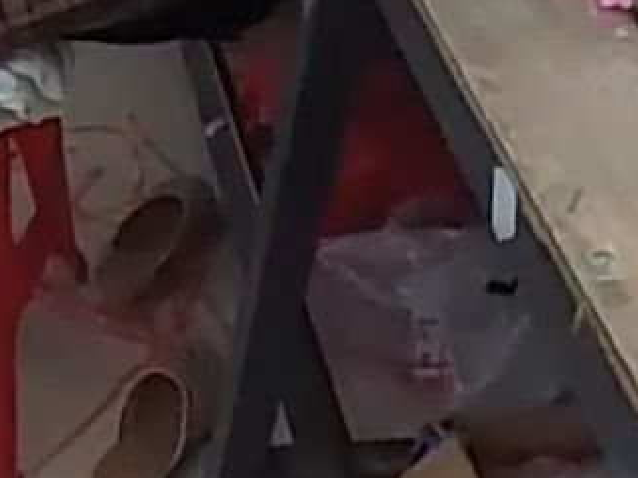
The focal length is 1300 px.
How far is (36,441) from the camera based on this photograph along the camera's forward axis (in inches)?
50.41

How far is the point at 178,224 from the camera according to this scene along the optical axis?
148.4cm

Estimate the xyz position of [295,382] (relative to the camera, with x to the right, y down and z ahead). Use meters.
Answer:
(-0.021, 0.124, 1.131)

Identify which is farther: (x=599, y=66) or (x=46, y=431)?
(x=46, y=431)

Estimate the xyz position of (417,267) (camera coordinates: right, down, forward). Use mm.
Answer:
(101, 30, 1395)

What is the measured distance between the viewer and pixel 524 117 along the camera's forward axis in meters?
0.560

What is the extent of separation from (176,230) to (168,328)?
0.141 meters

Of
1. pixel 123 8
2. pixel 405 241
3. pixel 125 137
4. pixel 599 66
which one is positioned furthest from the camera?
pixel 125 137

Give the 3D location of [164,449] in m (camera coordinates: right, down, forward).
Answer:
(-0.151, 0.208, 1.274)

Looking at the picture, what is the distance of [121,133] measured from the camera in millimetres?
1635

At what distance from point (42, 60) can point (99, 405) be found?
0.447m

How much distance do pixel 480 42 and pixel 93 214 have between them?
1.166 metres

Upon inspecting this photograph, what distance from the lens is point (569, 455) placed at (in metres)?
1.142

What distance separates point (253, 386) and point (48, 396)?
30.3 cm

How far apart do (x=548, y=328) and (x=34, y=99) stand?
1.646 ft

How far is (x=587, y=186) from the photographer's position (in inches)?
20.72

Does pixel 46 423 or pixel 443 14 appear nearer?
pixel 443 14

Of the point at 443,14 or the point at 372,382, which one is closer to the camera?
the point at 443,14

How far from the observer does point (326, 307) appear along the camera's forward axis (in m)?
1.421

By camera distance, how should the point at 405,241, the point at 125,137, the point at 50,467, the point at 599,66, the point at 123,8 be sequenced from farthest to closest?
the point at 125,137
the point at 405,241
the point at 50,467
the point at 123,8
the point at 599,66

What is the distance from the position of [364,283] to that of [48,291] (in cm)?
34.7

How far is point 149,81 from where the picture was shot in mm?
1578

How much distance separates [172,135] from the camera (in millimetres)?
1638
